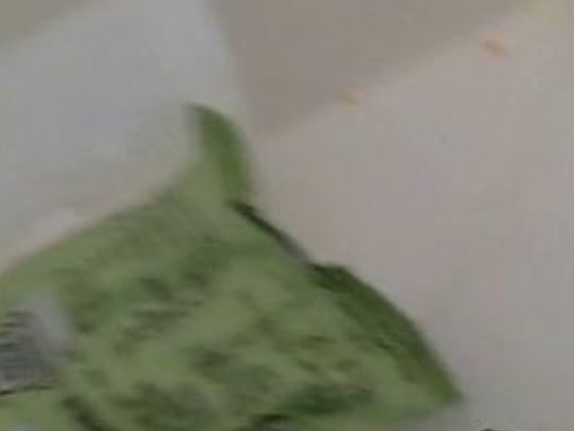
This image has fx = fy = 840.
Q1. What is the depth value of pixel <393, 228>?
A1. Somewhere near 209 mm.

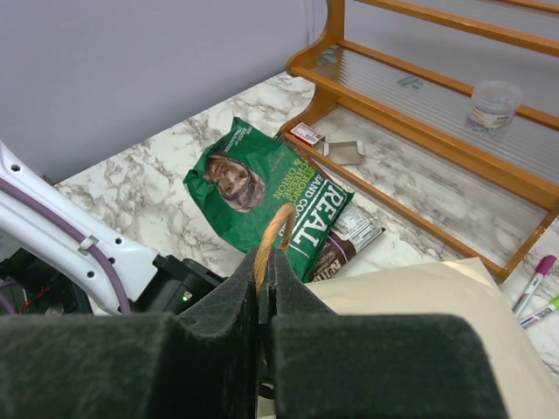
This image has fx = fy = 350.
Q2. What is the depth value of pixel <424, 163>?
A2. Somewhere near 665 mm.

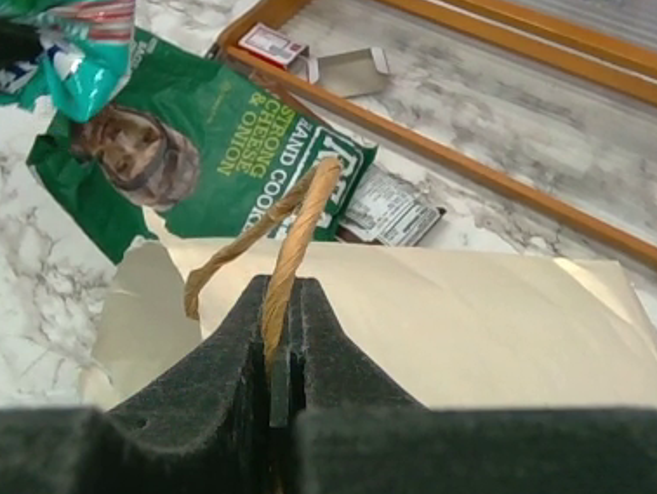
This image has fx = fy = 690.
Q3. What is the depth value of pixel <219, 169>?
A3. Somewhere near 529 mm.

